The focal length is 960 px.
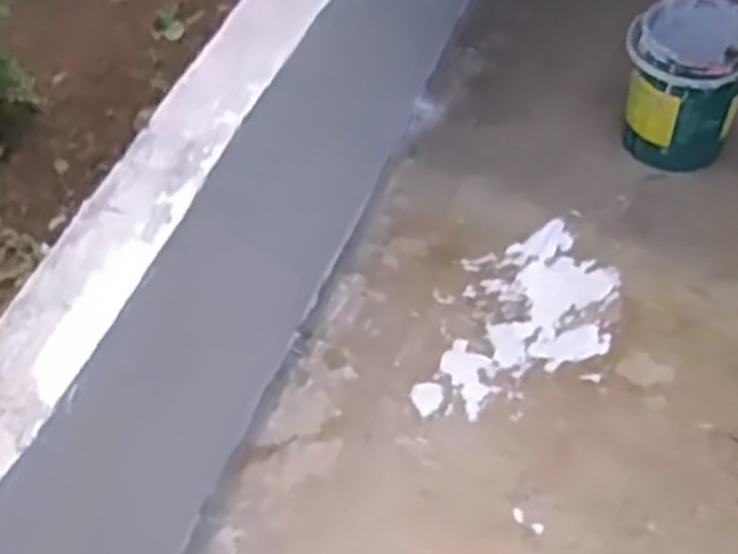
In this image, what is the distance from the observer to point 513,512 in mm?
1136

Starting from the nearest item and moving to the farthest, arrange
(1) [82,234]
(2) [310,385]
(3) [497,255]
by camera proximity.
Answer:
(1) [82,234] < (2) [310,385] < (3) [497,255]

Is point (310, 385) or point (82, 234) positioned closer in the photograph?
point (82, 234)

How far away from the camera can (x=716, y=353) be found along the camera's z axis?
4.217ft

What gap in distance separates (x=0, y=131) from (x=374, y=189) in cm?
57.4

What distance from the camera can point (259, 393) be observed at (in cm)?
125.9

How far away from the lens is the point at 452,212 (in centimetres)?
148.6

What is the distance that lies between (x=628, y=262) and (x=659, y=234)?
0.080m

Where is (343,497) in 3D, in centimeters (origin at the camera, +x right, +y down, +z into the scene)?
(-3.1, 27.5, 116.4)

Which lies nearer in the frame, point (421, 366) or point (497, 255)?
point (421, 366)

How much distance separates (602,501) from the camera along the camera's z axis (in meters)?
1.141

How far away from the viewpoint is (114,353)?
34.69 inches

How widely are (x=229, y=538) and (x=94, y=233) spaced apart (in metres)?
0.417

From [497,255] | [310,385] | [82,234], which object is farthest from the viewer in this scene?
[497,255]

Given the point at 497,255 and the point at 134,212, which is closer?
the point at 134,212

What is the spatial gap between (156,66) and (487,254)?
21.31 inches

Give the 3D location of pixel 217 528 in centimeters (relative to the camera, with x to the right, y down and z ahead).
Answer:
(-18.4, 30.7, 114.5)

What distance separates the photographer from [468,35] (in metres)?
1.722

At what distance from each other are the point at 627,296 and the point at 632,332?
69 mm

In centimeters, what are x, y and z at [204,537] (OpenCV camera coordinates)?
(-19.8, 31.6, 113.6)

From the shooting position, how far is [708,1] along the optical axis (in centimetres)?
150.7

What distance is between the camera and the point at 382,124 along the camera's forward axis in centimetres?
151.2

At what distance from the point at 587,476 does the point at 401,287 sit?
38.9 cm
